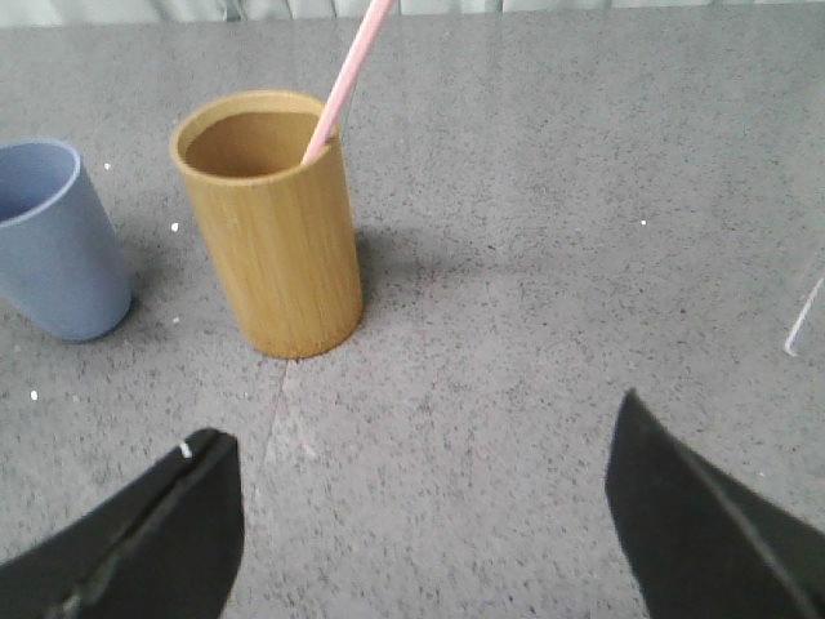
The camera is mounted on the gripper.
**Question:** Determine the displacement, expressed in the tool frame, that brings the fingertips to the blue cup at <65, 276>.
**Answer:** Left 195 millimetres, down 44 millimetres, forward 236 millimetres

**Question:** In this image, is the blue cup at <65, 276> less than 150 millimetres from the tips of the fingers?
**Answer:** No

